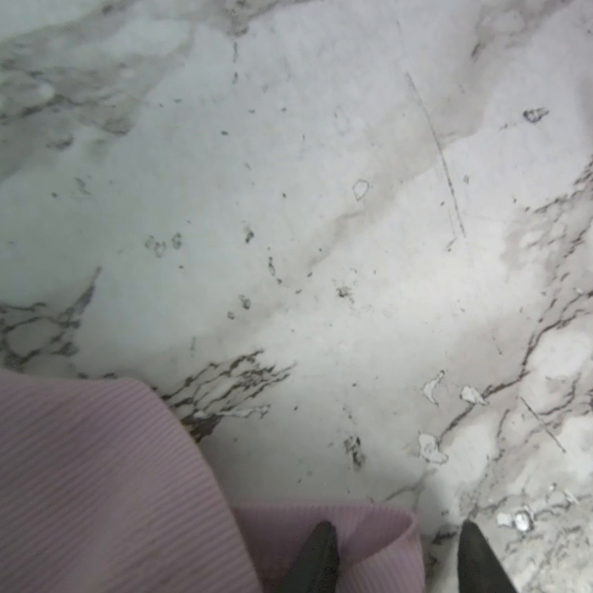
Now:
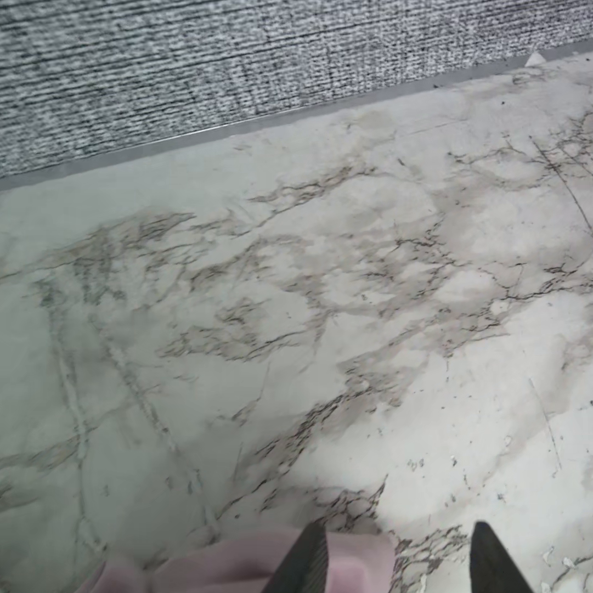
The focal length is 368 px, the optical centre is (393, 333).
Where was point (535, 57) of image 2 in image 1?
out of view
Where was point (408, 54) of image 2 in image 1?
out of view
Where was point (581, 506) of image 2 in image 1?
[499, 296]
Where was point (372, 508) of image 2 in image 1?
[64, 336]
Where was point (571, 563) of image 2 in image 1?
[476, 395]
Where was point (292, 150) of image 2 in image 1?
out of view
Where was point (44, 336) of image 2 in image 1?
out of view
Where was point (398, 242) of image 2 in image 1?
out of view
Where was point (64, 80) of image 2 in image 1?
out of view
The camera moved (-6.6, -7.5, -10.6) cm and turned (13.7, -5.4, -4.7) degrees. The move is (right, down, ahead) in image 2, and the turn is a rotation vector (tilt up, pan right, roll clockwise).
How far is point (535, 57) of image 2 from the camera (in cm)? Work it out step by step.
Match in image 1: out of view, so can't triangulate
Depth: about 35.1 cm
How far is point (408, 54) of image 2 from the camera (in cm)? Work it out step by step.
Match in image 1: out of view, so can't triangulate
Depth: about 33.6 cm
